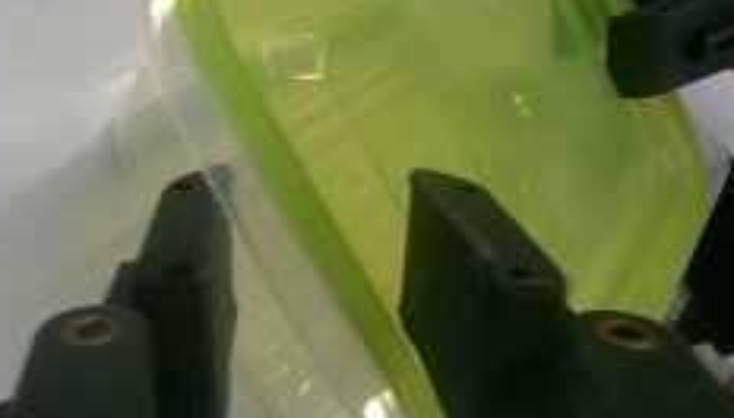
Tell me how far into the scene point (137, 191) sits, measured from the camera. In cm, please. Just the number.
13.5
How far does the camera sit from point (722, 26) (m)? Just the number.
0.188
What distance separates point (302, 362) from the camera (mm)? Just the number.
142
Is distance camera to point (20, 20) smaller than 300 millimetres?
yes
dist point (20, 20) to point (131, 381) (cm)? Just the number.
9.9
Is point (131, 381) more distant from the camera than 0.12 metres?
no
